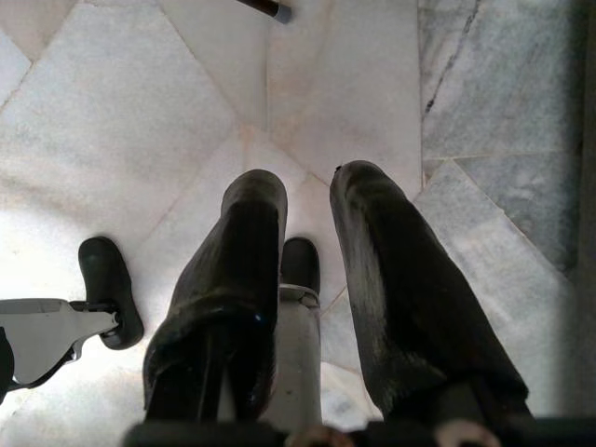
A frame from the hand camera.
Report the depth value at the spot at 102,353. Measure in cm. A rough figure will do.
Roughly 67 cm.
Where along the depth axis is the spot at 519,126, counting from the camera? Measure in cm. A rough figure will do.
It's roughly 62 cm from the lens.
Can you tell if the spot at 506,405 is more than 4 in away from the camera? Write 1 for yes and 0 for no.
0
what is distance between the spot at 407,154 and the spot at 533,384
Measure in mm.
~450 mm
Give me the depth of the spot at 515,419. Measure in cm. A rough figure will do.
6 cm from the camera.
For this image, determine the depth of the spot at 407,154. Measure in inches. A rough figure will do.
Roughly 25 in from the viewpoint.
